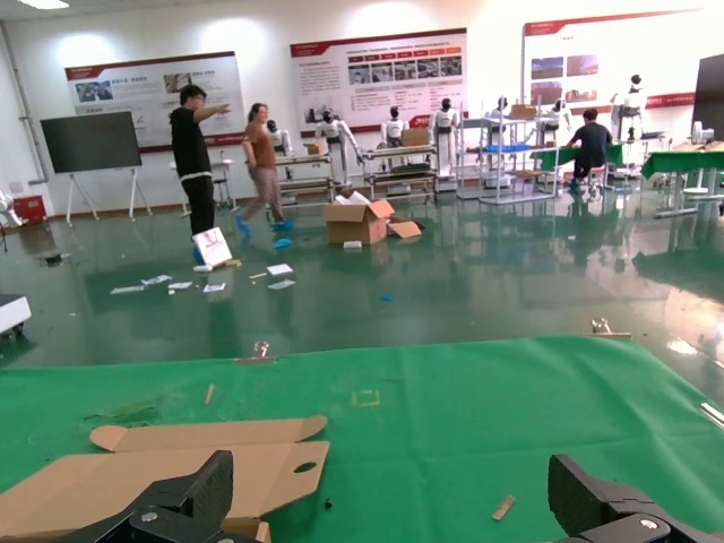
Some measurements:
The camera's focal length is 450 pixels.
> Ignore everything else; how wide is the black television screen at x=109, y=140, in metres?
0.822 metres
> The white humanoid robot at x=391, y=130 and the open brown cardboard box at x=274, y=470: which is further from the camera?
The white humanoid robot
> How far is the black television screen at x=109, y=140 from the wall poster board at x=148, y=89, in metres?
1.013 metres
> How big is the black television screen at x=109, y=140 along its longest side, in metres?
1.347 metres
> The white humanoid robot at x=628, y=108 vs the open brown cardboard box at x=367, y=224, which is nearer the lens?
The open brown cardboard box
